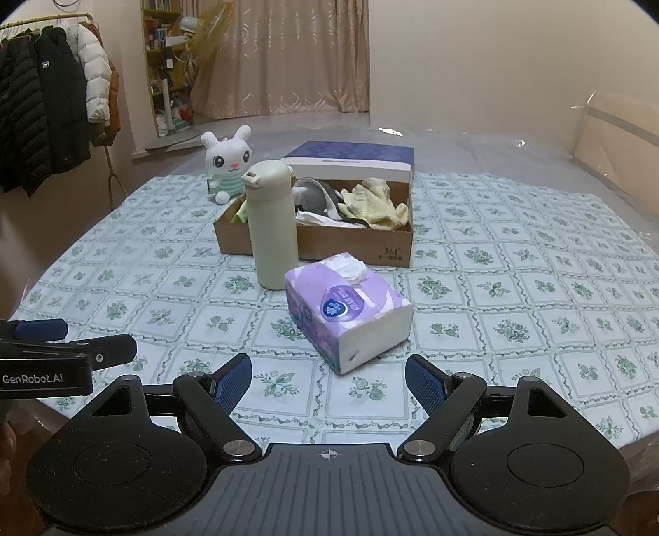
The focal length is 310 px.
If the white plush rabbit seen at <227, 157> were pushed a little toward the left edge of the frame, would it get farther from the centre? Yes
Reading across the image the way English is read, which one comes later, the white plush rabbit seen at <227, 157> or the purple soft tissue pack seen at <344, 308>? The purple soft tissue pack
